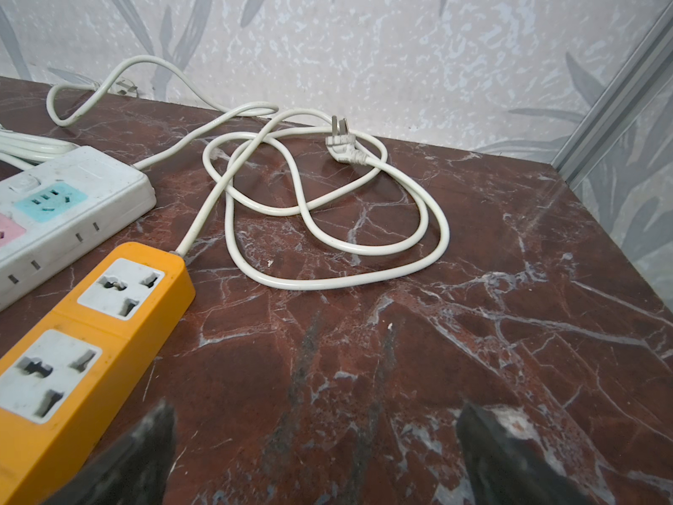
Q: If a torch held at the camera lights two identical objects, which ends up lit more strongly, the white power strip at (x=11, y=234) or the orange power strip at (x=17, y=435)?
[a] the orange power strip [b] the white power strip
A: [a] the orange power strip
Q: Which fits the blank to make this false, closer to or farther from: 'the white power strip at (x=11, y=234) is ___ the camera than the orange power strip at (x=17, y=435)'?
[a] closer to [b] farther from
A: [a] closer to
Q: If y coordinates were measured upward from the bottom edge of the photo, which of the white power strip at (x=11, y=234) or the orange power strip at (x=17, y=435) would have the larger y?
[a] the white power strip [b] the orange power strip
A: [a] the white power strip
